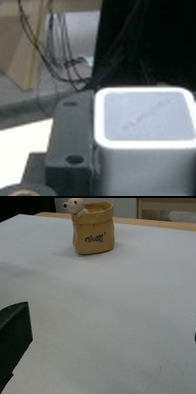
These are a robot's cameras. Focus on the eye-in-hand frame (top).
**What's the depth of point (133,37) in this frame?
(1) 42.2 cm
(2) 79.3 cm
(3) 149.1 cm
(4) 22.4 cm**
(3) 149.1 cm

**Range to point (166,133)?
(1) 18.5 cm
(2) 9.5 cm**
(2) 9.5 cm

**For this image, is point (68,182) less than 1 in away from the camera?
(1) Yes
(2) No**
(2) No

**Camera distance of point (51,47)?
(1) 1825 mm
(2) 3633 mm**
(1) 1825 mm

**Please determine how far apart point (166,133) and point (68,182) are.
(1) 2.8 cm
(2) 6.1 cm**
(1) 2.8 cm

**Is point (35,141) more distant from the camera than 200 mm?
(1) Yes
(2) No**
(1) Yes

